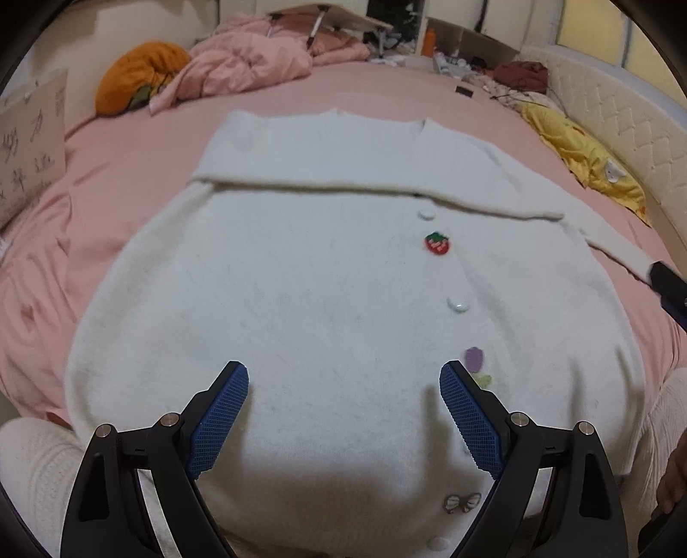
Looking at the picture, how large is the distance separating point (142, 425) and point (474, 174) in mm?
401

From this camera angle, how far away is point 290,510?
9.3 centimetres

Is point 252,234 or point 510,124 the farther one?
point 510,124

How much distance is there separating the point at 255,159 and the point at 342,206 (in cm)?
11.6

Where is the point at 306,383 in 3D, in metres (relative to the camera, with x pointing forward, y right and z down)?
(0.130, -0.019, 0.047)

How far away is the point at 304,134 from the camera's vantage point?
0.951 ft

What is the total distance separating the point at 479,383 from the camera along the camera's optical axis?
126 mm

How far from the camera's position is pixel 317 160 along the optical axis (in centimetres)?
25.0

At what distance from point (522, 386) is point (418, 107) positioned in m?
0.582

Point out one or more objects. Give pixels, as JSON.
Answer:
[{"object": "pink bed sheet", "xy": [129, 142]}]

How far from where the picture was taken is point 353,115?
368 mm

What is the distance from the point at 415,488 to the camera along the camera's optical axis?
0.341 feet

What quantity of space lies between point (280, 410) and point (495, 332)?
141 mm

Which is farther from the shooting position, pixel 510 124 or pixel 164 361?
pixel 510 124

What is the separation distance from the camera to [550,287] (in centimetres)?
18.8

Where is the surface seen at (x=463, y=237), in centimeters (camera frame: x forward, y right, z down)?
(20.6, 10.3, -4.7)

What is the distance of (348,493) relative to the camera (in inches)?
3.98

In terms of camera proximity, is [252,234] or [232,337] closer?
[232,337]
